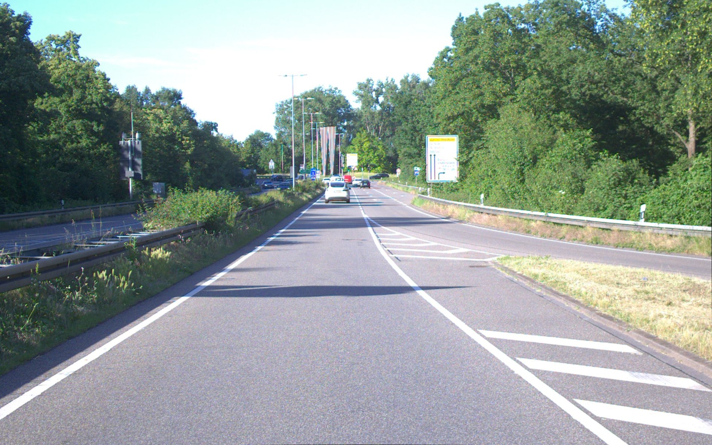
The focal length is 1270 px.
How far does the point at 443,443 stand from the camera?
7962mm

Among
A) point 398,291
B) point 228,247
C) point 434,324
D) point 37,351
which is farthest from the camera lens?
point 228,247

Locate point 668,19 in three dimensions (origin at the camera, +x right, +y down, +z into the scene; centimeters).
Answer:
(1736, -1091, 7017)

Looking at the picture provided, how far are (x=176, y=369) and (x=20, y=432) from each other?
3003 millimetres

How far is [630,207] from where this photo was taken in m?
48.8

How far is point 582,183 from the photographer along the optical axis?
58.3 meters

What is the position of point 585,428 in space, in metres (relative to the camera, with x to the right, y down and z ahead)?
(1.56, 1.40, 8.54)

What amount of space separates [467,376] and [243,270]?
14.3 meters

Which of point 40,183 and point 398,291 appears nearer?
point 398,291

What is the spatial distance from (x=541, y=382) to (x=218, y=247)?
19672 mm

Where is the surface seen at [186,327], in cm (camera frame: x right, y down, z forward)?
(-195, 127, 1479)

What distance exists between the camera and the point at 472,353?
1252 cm

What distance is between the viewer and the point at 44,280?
15.3 meters

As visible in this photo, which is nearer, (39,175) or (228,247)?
(228,247)

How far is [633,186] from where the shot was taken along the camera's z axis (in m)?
50.1

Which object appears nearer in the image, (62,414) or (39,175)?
(62,414)

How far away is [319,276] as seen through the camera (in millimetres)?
23593

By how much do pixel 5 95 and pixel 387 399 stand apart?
6565 centimetres

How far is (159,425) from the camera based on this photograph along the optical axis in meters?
8.52

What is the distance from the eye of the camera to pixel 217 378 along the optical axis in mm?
10701

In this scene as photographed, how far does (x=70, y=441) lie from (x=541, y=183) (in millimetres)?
56033

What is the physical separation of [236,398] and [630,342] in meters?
5.49

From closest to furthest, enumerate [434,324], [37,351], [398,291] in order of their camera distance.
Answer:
1. [37,351]
2. [434,324]
3. [398,291]
